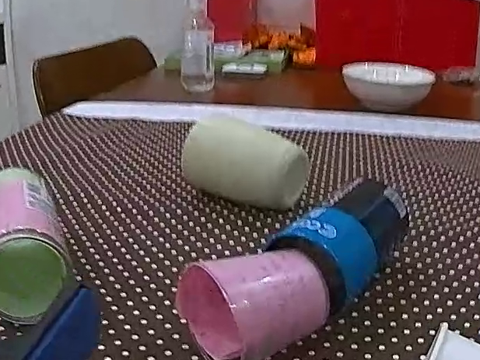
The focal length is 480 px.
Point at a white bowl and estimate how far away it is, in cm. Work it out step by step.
Pixel: (383, 87)
Opposite edges: (347, 87), (432, 87)
Size in pixels = 432 - 347 = 85 px
Real size ≈ 14.8 cm
Distance = focal length * real size / size in pixels = 480 * 14.8 / 85 = 83.6 cm
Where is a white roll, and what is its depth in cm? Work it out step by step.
Pixel: (236, 161)
Opposite edges: (184, 143), (306, 183)
Size in pixels = sqrt((306 - 184)^2 + (183 - 143)^2) = 128 px
Real size ≈ 12.2 cm
Distance = focal length * real size / size in pixels = 480 * 12.2 / 128 = 45.8 cm
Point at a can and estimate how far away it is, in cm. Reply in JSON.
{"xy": [20, 256], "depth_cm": 26.9}
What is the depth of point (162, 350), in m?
0.271
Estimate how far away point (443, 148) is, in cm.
64.2
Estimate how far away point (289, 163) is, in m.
0.426
